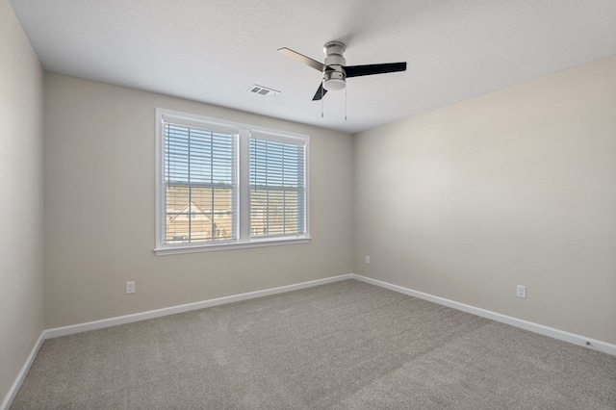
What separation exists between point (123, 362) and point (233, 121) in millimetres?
2801

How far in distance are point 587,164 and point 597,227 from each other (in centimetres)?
56

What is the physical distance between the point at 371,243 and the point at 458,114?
7.28ft

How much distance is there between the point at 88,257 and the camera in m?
2.99

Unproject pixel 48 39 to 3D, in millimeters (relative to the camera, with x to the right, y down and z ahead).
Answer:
(-1953, -1243, 2281)

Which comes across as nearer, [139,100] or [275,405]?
[275,405]

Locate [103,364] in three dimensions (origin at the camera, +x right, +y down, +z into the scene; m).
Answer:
(-1.59, 1.24, 2.36)

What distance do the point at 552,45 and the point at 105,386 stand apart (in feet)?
13.5

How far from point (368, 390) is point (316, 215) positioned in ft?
9.61

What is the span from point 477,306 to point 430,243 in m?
0.90

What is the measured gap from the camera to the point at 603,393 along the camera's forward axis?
2.00m

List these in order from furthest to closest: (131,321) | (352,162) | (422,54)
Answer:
(352,162)
(131,321)
(422,54)

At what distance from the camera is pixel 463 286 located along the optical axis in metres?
3.58

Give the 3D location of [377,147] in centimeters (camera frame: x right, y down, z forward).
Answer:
(108, -89, 469)

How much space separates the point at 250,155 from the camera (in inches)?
161

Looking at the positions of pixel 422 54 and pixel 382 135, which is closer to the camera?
pixel 422 54

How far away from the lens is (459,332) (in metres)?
2.94

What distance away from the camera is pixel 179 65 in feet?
8.80

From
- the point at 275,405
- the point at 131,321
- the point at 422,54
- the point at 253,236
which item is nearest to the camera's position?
the point at 275,405

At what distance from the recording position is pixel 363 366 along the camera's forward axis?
2.33 meters

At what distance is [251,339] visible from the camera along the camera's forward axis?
2809mm

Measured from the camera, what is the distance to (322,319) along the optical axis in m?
3.30

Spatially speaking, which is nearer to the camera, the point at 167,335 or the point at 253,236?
the point at 167,335
